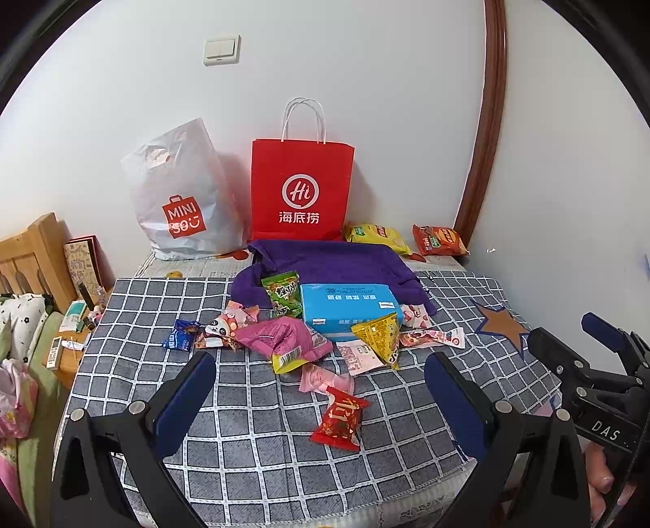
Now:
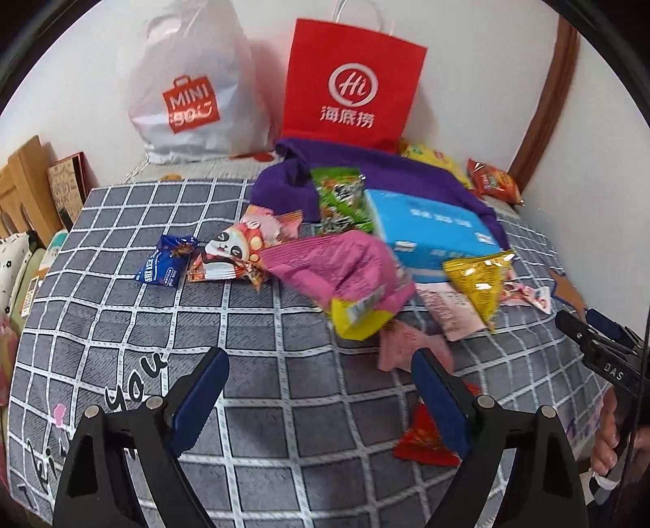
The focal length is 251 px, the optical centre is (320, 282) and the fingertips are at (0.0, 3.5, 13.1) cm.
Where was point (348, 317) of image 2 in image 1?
[279, 364]
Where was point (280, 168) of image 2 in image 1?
[249, 272]
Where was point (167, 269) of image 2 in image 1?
[183, 340]
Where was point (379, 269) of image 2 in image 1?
[295, 338]
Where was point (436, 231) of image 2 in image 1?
[343, 308]
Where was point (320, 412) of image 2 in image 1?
[267, 413]
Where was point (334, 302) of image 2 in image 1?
[273, 356]
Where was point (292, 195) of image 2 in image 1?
[255, 293]
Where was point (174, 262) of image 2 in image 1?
[187, 336]
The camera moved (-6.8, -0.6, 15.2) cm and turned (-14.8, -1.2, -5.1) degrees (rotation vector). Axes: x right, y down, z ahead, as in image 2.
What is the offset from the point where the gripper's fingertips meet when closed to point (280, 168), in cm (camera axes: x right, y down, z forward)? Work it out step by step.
In image 1: (249, 272)
Lens distortion: too large to triangulate
Depth by eye ~ 28.4 cm
Right of the camera ~ -4.9 cm
Down from the camera ~ -14.0 cm
Offset = (right, down, depth) - fingertips = (-4.9, -14.0, 28.4) - (0.0, 3.5, 13.1) = (-4.9, -17.5, 15.3) cm
Between the fingers? no
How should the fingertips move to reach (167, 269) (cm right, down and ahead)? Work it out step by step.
In image 1: (183, 340)
Lens distortion: too large to triangulate
Depth by eye ~ 18.7 cm
Right of the camera ~ -13.3 cm
Down from the camera ~ -1.1 cm
Offset = (right, down, depth) - fingertips = (-13.3, -1.1, 18.7) - (0.0, 3.5, 13.1) = (-13.3, -4.6, 5.6) cm
Between the fingers? no
